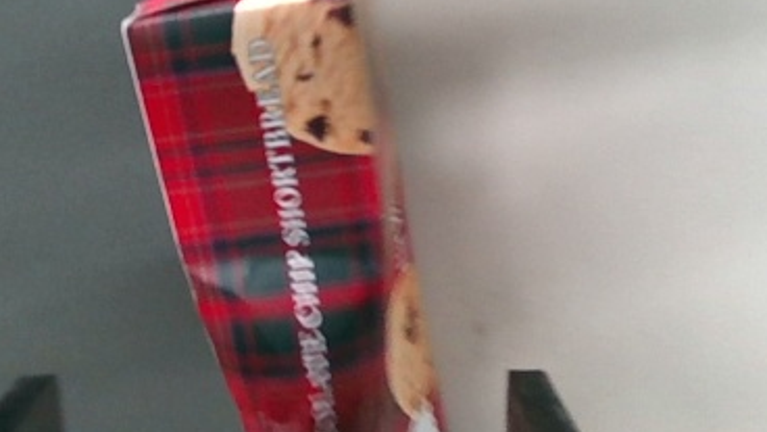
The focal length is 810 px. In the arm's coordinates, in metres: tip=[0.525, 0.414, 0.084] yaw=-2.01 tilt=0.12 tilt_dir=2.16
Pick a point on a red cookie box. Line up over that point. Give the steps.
Red cookie box: pixel (301, 320)
Where the gripper would land: (277, 380)
Gap right in the image: about 0.007 m
Gap up in the image: about 0.024 m
Image right, in the arm's axes = (cos(yaw), sin(yaw)) = (cos(-2.01), sin(-2.01)) = (-0.425, -0.905)
Image up, in the arm's axes = (-sin(yaw), cos(yaw)) = (0.905, -0.425)
Move = gap right * image right + gap up * image up = 0.007 * (-0.425, -0.905) + 0.024 * (0.905, -0.425) = (0.019, -0.017) m
Goal = tip + move = (0.525, 0.414) + (0.019, -0.017) = (0.544, 0.397) m
Length of the move = sqrt(0.019^2 + (-0.017)^2) = 0.025 m
Lined up already (within 0.02 m)? 0.025 >= 0.02, so no
